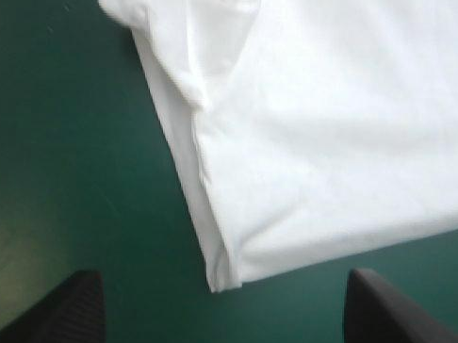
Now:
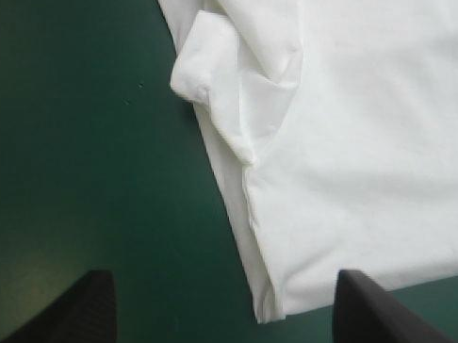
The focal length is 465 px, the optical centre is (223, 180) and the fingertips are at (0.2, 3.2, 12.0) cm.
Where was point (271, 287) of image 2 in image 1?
[226, 252]
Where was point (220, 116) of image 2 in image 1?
[164, 46]
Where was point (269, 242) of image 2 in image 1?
[223, 201]
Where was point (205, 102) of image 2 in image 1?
[144, 26]
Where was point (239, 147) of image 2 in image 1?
[188, 86]
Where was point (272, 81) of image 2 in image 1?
[227, 4]
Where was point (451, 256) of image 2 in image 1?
[424, 216]
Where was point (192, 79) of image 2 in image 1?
out of view
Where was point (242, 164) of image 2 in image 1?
[191, 107]
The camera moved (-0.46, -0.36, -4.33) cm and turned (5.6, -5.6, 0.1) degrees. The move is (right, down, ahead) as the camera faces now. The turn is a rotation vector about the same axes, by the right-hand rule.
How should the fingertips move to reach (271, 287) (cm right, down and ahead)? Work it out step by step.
Same point in image 1: (226, 252)
Lens distortion: small
With the camera's turn undone = (226, 252) rotated by (-5.6, 5.6, -0.1) degrees = (272, 300)
Disparity in y = 300 - 287 = 13 px
Pixels from centre = 300 - 180 = 120 px
Depth = (focal length * move down - pixels from centre * move ahead) / disparity = (465 * (-0.36) - 120 * (-4.33)) / 13 = (-167.4 - (-519.6)) / 13 = 352.2 / 13 = 27.1 cm
Right of the camera = (x - centre x) * depth / focal length = (271 - 223) * 27.1 / 465 = 2.8 cm
Down from the camera = (y - centre y) * depth / focal length = (287 - 180) * 27.1 / 465 = 6.2 cm
From the fingertips = (right, down, depth) - fingertips = (2.8, 6.2, 27.1) - (0.2, 3.2, 12.0) = (2.6, 3.0, 15.1) cm
Is that point where the fingertips would close? no
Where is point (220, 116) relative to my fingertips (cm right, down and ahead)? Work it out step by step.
Same point in image 1: (164, 46)
Lens distortion: small
With the camera's turn undone = (164, 46) rotated by (-5.6, 5.6, -0.1) degrees = (210, 95)
Disparity in y = 95 - 116 = -21 px
Pixels from centre = 95 - 180 = -85 px
Depth = (focal length * move down - pixels from centre * move ahead) / disparity = (465 * (-0.36) - (-85) * (-4.33)) / (-21) = (-167.4 - 368.05) / (-21) = -535.45 / (-21) = 25.5 cm
Right of the camera = (x - centre x) * depth / focal length = (220 - 223) * 25.5 / 465 = -0.2 cm
Down from the camera = (y - centre y) * depth / focal length = (116 - 180) * 25.5 / 465 = -3.5 cm
From the fingertips = (right, down, depth) - fingertips = (-0.2, -3.5, 25.5) - (0.2, 3.2, 12.0) = (-0.4, -6.7, 13.5) cm
Is that point where the fingertips would close? no
